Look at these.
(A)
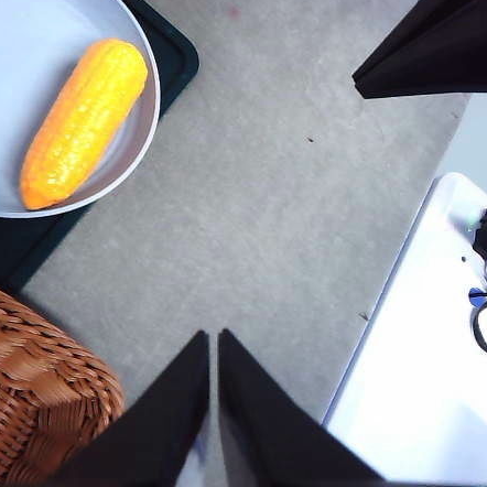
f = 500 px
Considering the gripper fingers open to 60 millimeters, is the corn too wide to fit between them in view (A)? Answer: No
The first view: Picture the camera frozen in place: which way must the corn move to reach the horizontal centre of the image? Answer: Right
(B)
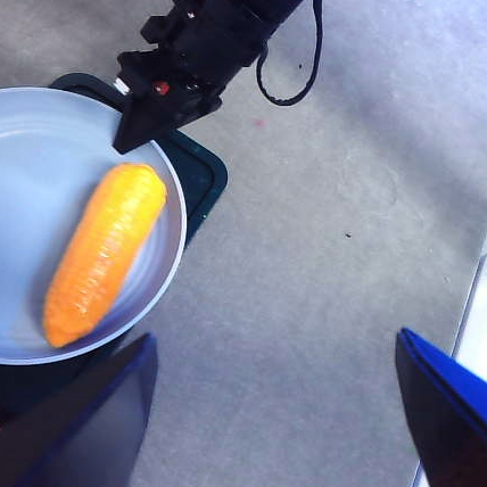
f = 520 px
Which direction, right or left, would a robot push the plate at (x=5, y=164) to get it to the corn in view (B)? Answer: Right
